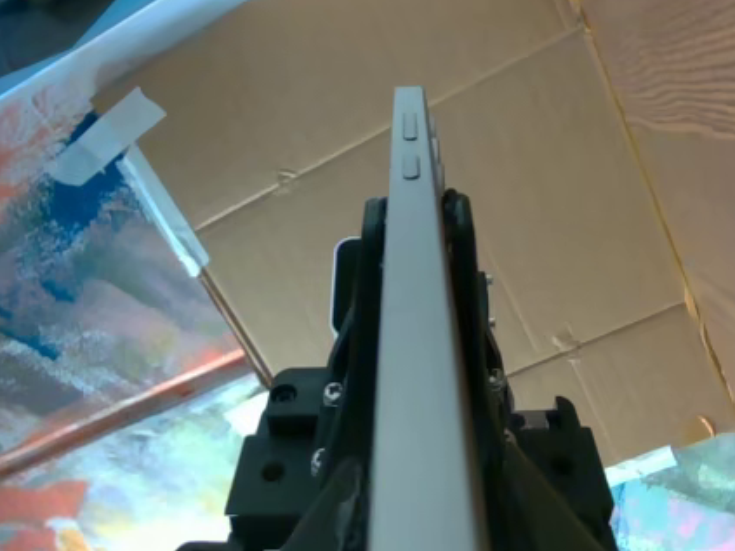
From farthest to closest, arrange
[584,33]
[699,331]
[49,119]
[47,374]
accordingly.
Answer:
[47,374] > [49,119] > [699,331] > [584,33]

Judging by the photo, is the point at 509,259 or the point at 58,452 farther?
the point at 58,452

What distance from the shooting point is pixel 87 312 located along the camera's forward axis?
870 millimetres

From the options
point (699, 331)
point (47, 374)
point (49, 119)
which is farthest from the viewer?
point (47, 374)

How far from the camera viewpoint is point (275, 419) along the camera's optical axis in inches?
6.37

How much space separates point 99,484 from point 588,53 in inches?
38.59

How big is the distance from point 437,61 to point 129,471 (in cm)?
79.0

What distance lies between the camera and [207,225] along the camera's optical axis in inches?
31.46

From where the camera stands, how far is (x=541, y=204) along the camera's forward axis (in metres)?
0.720

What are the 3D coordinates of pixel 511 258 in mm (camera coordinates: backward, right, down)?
(-748, 195, -23)

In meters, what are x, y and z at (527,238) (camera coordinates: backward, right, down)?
(-0.737, 0.213, -0.048)

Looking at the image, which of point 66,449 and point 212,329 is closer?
point 212,329

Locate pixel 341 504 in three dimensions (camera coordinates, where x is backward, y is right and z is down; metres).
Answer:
(-0.082, -0.004, 0.033)

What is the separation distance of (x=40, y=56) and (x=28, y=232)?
0.820ft

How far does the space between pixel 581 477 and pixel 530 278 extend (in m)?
0.637

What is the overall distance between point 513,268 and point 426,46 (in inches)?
12.01

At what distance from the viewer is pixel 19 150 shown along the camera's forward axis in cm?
81.5

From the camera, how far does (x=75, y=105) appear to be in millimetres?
781

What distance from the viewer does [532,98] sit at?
685mm

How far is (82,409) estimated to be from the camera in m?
0.920

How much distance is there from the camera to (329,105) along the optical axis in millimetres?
727

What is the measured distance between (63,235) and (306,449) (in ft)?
2.640

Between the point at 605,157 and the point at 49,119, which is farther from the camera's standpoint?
the point at 49,119
